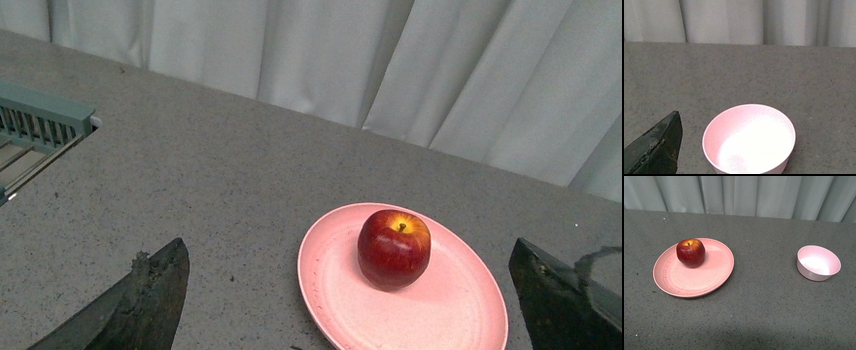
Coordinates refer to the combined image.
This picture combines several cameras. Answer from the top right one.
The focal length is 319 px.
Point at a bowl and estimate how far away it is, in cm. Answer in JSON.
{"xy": [750, 144], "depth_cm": 46.3}
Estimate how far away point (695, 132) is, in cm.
49.2
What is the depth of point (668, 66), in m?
0.64
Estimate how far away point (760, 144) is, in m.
0.46
